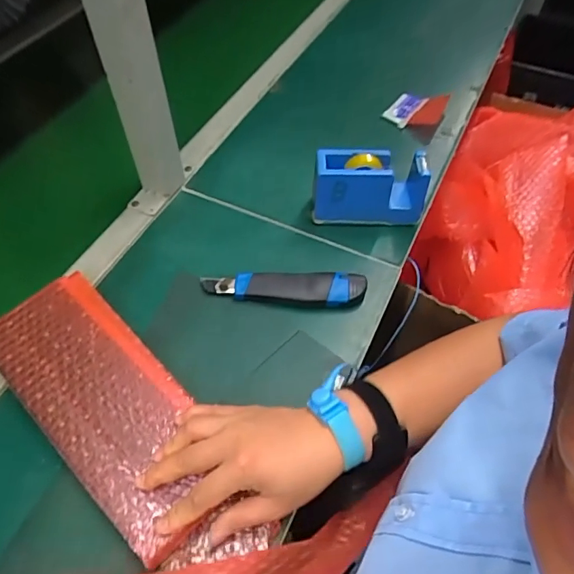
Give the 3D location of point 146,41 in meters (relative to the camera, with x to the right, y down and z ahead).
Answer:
(-0.137, -0.239, 0.476)

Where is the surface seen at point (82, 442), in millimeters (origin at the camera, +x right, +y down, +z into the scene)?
(-177, 134, 422)

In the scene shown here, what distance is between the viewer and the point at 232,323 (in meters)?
0.529

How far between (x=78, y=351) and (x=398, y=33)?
3.589ft

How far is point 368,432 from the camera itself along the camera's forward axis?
39.6 cm

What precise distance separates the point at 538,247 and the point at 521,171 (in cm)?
14.7

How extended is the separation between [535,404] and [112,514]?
1.073 ft

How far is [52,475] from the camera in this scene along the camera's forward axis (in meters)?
0.429

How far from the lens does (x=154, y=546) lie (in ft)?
1.242

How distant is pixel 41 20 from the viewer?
873mm

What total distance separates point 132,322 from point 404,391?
292 mm

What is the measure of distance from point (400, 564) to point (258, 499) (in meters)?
0.145

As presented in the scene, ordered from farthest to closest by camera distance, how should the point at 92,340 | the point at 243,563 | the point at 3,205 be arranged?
the point at 3,205
the point at 92,340
the point at 243,563

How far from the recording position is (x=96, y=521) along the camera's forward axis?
423 millimetres

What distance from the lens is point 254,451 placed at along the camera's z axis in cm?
37.1

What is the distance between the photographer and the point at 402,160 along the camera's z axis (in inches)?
29.26

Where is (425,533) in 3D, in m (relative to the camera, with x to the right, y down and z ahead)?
(0.078, 0.140, 0.277)

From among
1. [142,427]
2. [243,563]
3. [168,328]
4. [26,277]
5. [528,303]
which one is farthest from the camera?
[26,277]

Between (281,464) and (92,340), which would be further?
(92,340)

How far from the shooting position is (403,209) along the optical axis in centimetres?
58.9

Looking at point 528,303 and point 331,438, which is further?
point 528,303

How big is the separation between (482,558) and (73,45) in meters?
0.962

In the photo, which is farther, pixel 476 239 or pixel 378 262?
pixel 476 239
